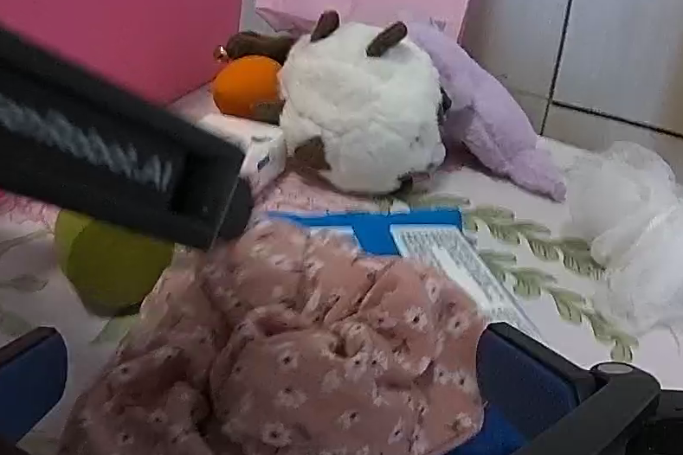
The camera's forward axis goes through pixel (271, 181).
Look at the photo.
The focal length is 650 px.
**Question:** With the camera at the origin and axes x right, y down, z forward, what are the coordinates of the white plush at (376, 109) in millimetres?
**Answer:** (44, -34, 273)

